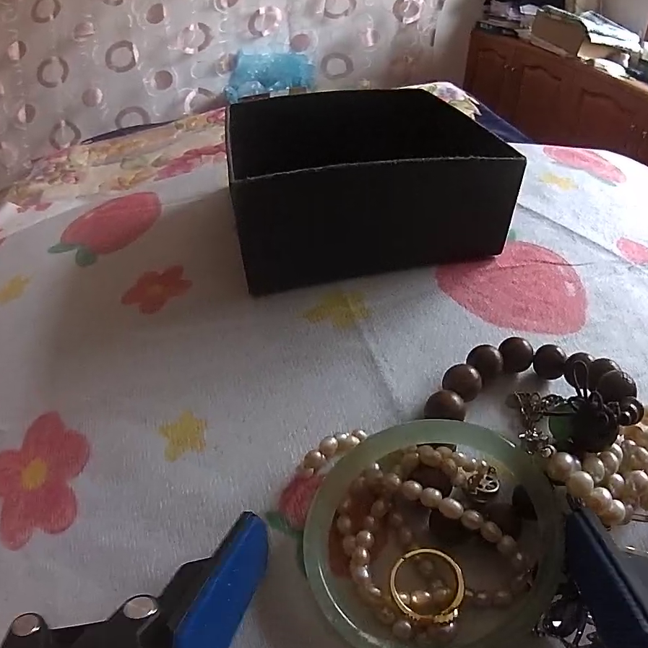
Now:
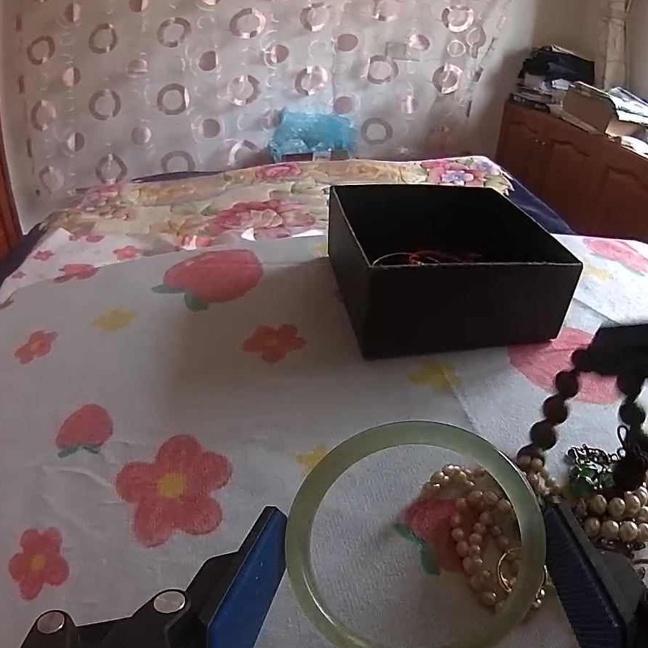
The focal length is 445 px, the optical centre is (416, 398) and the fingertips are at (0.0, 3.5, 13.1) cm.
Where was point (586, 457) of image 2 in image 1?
[533, 407]
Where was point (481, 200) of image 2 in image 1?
[410, 101]
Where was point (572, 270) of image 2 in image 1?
[512, 165]
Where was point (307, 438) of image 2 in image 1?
[175, 403]
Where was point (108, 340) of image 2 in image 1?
[0, 314]
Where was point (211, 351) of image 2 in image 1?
[91, 310]
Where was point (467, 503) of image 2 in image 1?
[364, 483]
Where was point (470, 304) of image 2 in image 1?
[378, 213]
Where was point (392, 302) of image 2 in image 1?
[279, 220]
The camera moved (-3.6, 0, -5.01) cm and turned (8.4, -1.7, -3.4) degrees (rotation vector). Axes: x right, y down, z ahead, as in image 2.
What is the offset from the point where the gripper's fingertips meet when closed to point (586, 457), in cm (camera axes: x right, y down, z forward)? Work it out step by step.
In image 1: (533, 407)
Lens distortion: too large to triangulate
Depth by eye ≈ 19.5 cm
Right of the camera ≈ 7.9 cm
Down from the camera ≈ 2.8 cm
Offset = (right, down, depth) - fingertips = (7.9, 2.8, 19.5) - (0.0, 3.5, 13.1) = (7.9, -0.7, 6.4) cm
Is that point where the fingertips would close? no
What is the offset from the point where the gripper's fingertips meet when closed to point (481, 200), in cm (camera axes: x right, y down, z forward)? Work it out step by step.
In image 1: (410, 101)
Lens distortion: too large to triangulate
Depth by eye ≈ 31.5 cm
Right of the camera ≈ 5.0 cm
Down from the camera ≈ -15.2 cm
Offset = (right, down, depth) - fingertips = (5.0, -15.2, 31.5) - (0.0, 3.5, 13.1) = (5.0, -18.7, 18.4) cm
Is that point where the fingertips would close? no
